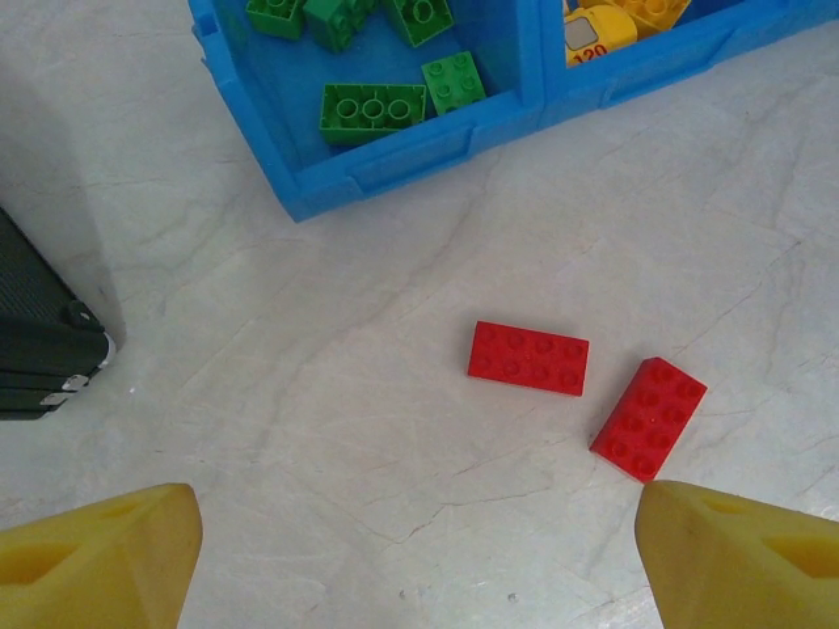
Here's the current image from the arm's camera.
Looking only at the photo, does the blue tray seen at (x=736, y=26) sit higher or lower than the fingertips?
Higher
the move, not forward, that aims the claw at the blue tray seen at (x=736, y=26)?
Right: 0.176 m, up: 0.092 m
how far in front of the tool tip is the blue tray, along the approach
0.249 m
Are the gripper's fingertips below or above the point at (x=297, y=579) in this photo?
Above
